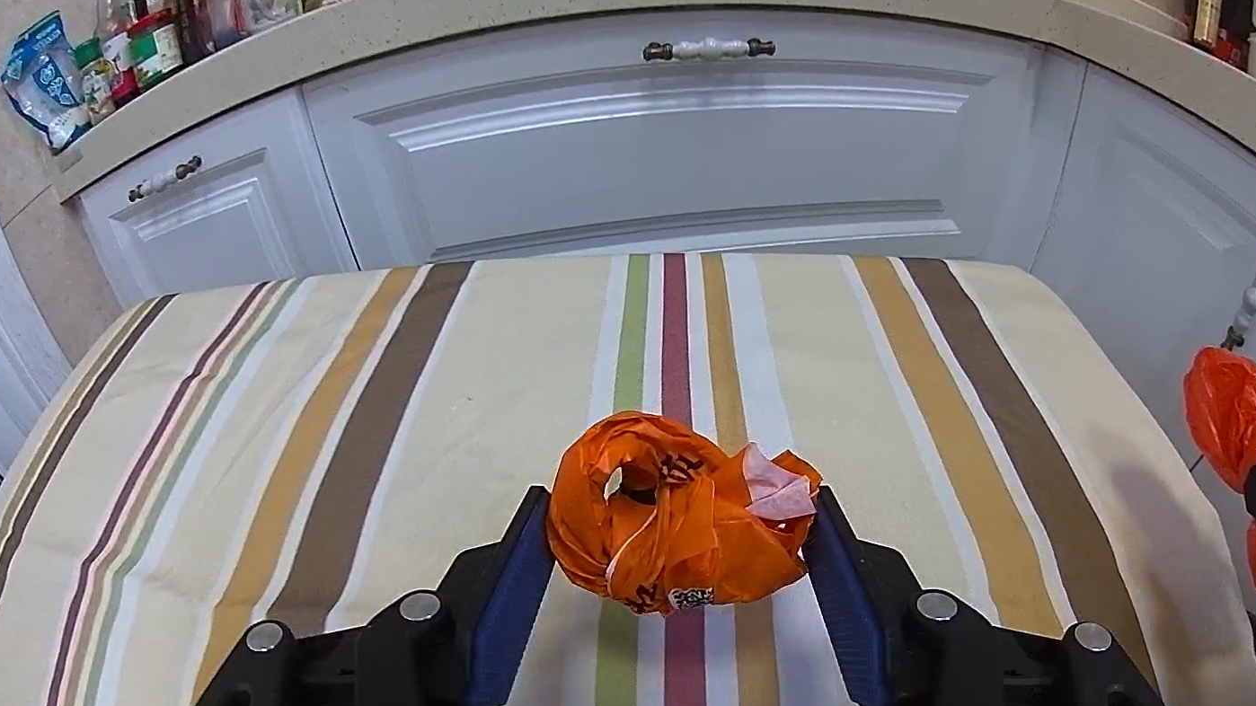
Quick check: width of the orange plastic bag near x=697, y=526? Roughly 2.0 inches
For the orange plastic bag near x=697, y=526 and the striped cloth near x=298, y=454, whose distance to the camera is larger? The striped cloth
